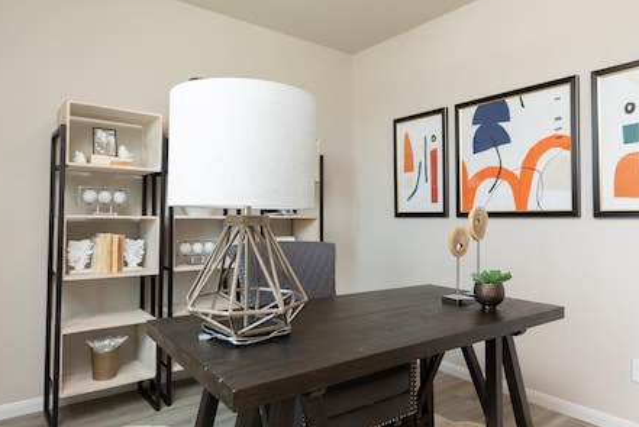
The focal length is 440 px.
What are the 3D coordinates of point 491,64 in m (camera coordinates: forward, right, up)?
(2.88, 1.14, 0.98)

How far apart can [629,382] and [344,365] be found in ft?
6.41

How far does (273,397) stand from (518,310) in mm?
1176

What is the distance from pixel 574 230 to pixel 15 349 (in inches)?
126

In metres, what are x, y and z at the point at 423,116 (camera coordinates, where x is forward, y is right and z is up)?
(3.32, 0.80, 0.74)

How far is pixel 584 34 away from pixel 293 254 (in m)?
2.03

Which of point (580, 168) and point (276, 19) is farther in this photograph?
point (276, 19)

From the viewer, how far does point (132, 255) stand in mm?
2606

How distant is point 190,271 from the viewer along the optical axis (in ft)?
9.68

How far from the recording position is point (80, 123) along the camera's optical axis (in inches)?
104

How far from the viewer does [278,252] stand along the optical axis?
4.33ft

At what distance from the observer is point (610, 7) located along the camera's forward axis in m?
2.32

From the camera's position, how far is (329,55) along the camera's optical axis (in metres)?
3.88

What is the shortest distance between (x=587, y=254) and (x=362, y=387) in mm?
1592

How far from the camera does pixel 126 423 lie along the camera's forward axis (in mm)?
2358

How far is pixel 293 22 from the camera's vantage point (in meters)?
3.35

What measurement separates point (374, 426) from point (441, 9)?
2779 mm

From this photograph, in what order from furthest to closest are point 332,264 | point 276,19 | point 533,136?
1. point 276,19
2. point 533,136
3. point 332,264

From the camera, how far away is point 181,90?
3.84 feet

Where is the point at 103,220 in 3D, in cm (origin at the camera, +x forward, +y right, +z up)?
(271, -132, -5)

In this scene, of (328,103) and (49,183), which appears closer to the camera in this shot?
(49,183)

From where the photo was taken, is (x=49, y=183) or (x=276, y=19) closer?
(x=49, y=183)

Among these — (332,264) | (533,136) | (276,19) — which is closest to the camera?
(332,264)
